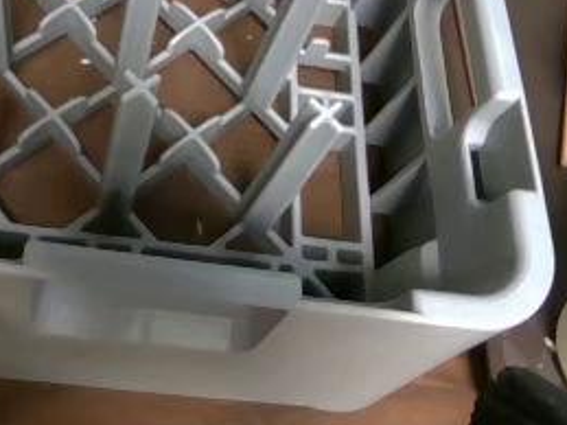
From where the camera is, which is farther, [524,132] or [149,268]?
[524,132]

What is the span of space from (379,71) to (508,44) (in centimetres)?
8.3

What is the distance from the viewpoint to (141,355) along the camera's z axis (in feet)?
0.695

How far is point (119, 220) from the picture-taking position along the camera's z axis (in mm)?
252

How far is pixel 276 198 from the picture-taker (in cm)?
25.5

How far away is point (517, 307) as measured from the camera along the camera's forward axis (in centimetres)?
18.9

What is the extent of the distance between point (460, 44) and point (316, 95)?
0.061 m

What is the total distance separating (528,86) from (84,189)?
0.216 metres

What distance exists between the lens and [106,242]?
247mm

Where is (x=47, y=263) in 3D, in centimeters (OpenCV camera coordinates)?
(-5.4, 1.2, 15.8)

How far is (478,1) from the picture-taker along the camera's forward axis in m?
0.229

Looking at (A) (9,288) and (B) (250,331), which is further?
(B) (250,331)

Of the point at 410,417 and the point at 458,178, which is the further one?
the point at 410,417

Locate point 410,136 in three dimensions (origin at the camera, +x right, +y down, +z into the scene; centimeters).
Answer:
(4.4, -2.8, 26.8)

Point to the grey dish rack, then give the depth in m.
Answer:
(110, 277), 0.162 m

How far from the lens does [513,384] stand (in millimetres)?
93

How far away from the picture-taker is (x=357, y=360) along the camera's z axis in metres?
0.211

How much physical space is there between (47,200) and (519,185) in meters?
0.157
